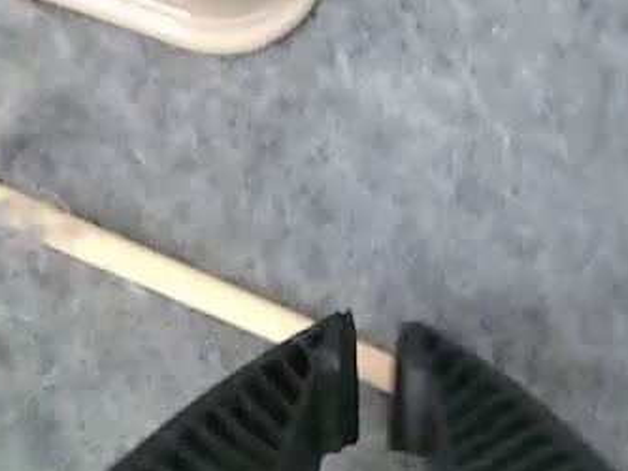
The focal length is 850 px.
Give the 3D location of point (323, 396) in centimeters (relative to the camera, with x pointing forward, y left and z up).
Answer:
(12.1, -0.1, -2.2)

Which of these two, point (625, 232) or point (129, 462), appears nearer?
point (129, 462)

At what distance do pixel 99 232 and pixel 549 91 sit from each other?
3.46 inches

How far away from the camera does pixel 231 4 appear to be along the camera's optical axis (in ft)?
0.511

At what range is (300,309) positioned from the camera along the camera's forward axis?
0.155 m

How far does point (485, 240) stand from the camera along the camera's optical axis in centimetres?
15.7

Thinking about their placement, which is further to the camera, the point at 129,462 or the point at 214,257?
the point at 214,257

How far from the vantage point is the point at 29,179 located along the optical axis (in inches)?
6.22

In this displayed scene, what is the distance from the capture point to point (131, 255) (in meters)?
0.154

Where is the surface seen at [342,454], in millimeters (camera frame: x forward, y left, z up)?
(152, -5, -39)

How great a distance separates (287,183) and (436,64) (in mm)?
37

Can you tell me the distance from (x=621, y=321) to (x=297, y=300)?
0.060 m

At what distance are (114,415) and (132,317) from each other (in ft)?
0.055

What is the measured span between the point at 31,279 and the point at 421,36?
0.084 m

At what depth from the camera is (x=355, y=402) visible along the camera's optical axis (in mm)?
129

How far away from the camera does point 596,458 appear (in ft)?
0.329

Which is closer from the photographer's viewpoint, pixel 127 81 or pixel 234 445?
pixel 234 445

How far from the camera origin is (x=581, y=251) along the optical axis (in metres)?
0.157

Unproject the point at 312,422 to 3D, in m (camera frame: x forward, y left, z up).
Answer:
(0.118, 0.000, -0.026)

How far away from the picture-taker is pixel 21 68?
0.528 feet

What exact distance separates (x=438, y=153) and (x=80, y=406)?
0.255 ft
